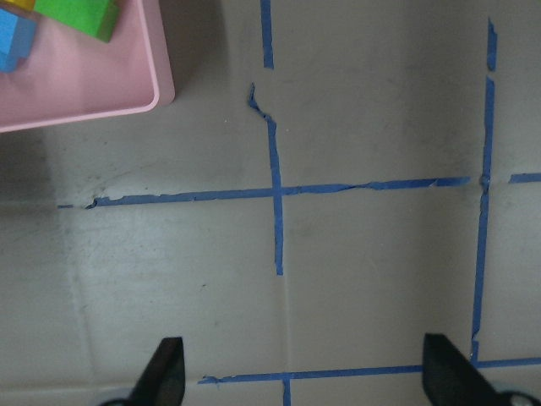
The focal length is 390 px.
| lens-to-green block at (x=80, y=15) distance | 0.37 metres. |
| point-to-point distance the surface at (x=194, y=42)–the green block at (x=80, y=15) | 0.11 metres. |
| direct distance the surface at (x=501, y=74)–the surface at (x=273, y=317) | 0.38 metres. |
| the surface at (x=316, y=112) to the surface at (x=96, y=156) dist | 0.25 metres. |
| camera depth of the surface at (x=194, y=42) | 0.41 metres. |
